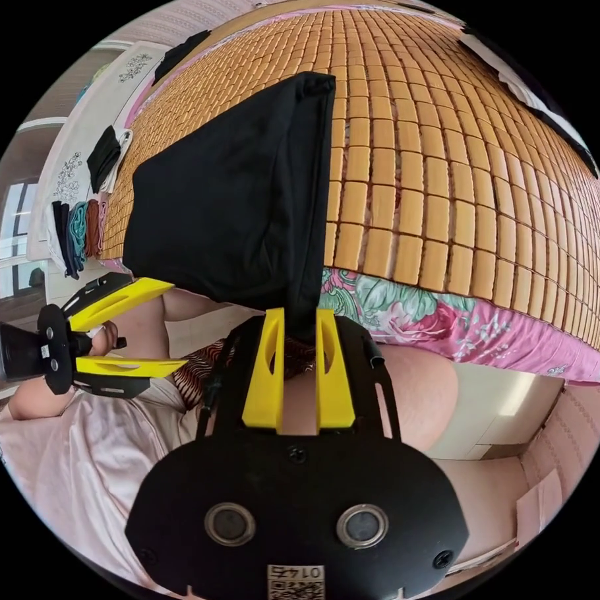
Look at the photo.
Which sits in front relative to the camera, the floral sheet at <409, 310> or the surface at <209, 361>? The floral sheet at <409, 310> is closer to the camera.
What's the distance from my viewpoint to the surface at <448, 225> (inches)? Close to 4.2 inches.
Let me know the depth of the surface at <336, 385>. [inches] Its depth is about 2.7 inches.
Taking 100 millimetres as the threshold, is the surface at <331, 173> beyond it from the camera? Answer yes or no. Yes
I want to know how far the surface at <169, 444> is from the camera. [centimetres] It's roughly 18.8 centimetres from the lens.
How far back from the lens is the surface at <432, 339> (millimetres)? I'd say 133 millimetres.
